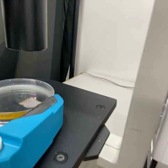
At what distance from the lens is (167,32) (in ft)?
0.352

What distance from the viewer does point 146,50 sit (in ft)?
0.389

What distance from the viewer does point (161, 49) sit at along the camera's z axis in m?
0.114

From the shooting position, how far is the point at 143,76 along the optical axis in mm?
128

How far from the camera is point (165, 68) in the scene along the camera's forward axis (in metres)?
0.118

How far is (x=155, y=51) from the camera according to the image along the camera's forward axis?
11.6 cm

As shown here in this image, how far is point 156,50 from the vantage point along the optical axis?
0.379 ft

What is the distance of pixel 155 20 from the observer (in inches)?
4.24

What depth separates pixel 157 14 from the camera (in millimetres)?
106
